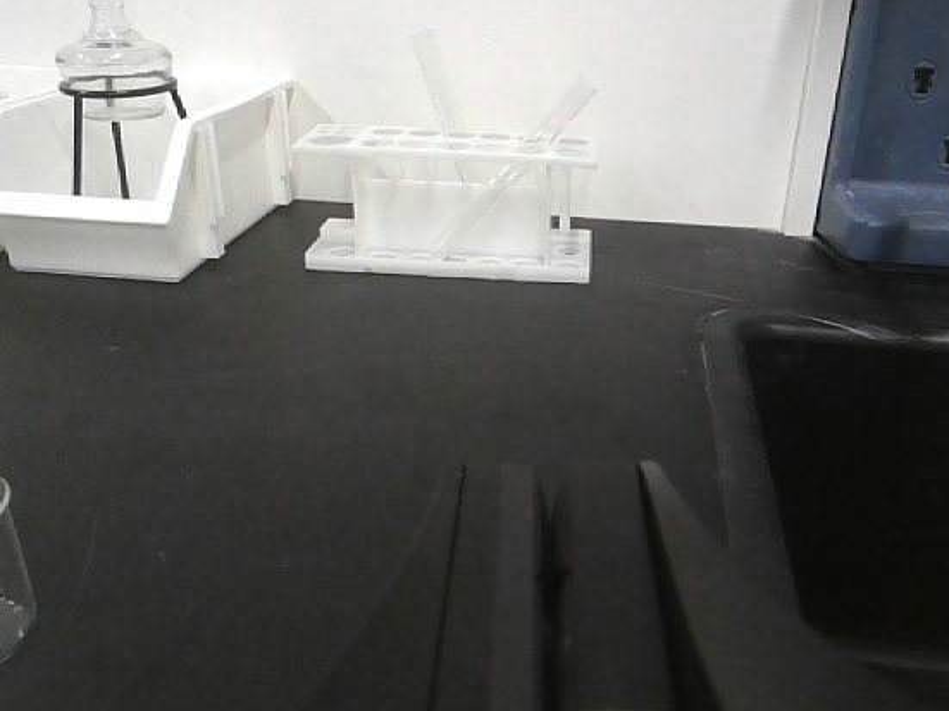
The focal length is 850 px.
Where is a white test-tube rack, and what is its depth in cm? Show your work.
Pixel: (415, 228)
Opposite edges: (438, 276), (446, 133)
Size in the image = √((446 − 438)² + (276 − 133)²) = 143 px
Physical size ≈ 10.7 cm
Depth = focal length × physical size / size in the image = 850 × 10.7 / 143 = 63.6 cm
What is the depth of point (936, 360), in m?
0.578
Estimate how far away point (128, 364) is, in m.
0.510
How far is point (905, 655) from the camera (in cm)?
65.7
